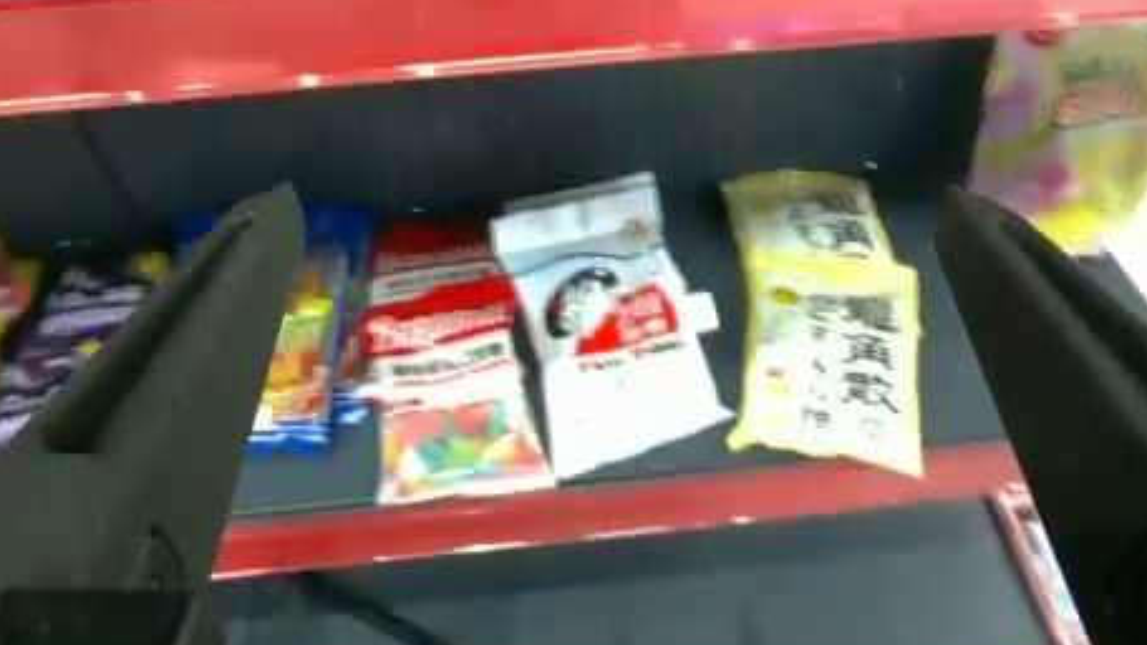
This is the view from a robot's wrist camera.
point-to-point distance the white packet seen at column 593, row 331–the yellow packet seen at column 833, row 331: 18.9 centimeters
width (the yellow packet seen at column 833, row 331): 12.6 centimeters
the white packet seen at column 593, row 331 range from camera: 63.9 centimeters
